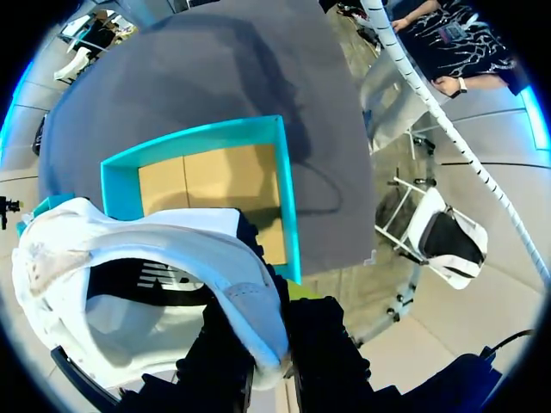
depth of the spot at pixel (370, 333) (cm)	142.7
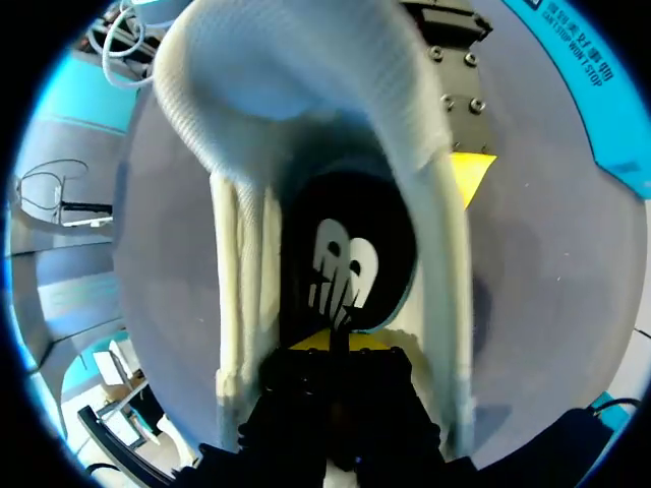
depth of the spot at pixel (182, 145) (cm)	14.9
